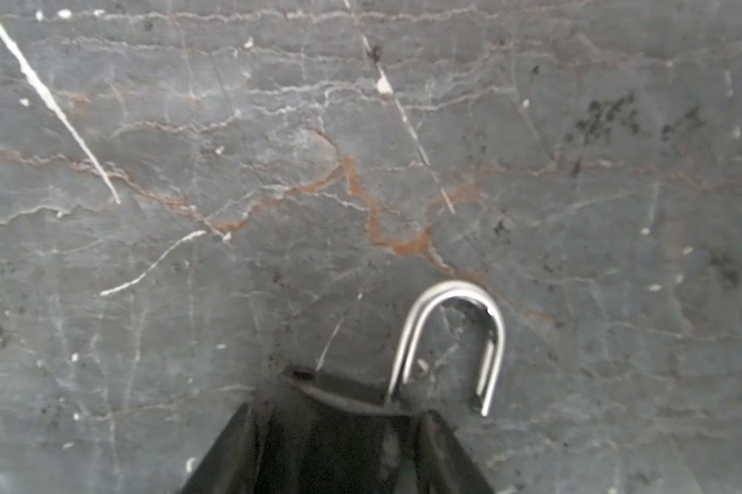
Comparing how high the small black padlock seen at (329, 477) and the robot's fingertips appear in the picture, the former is lower.
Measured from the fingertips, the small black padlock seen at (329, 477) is 0.5 inches away.
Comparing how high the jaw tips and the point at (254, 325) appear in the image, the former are lower.
